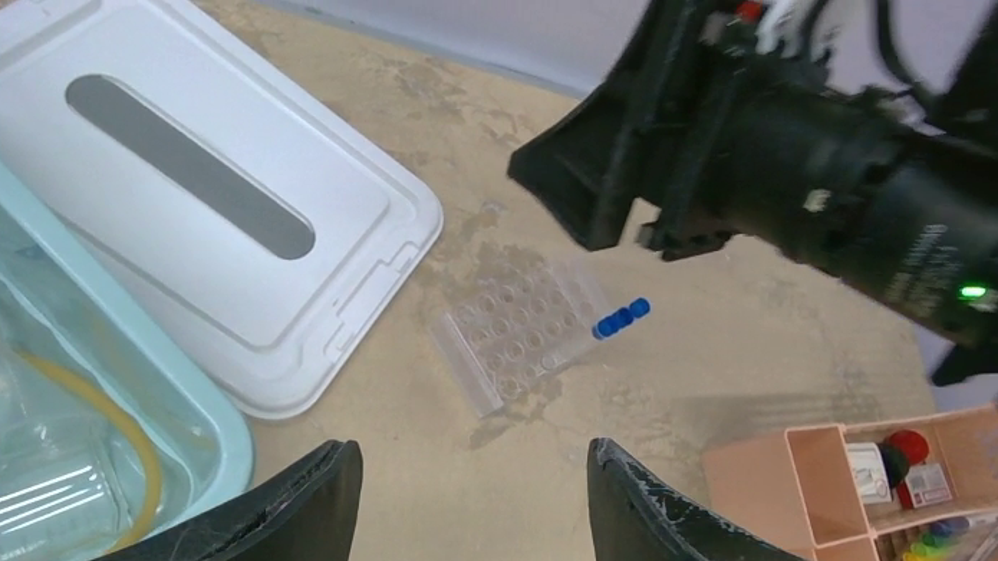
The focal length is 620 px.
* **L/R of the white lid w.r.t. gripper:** left
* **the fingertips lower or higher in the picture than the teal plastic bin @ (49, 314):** lower
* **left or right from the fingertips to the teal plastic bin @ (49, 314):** left
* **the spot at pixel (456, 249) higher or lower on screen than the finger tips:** higher
